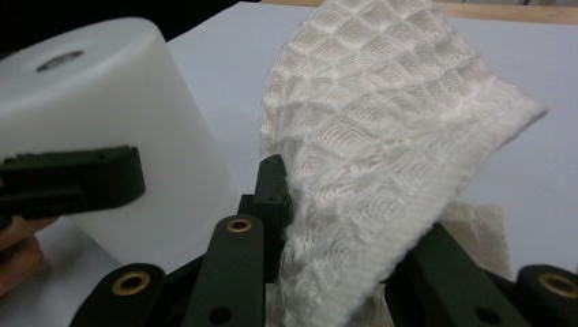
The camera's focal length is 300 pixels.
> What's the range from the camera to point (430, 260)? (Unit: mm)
63
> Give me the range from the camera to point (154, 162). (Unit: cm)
13.9
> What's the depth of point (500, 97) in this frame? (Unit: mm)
79
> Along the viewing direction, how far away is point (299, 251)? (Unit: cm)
7.4
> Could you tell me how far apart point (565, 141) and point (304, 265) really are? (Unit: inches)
8.3
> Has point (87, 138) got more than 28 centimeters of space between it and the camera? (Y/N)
N.
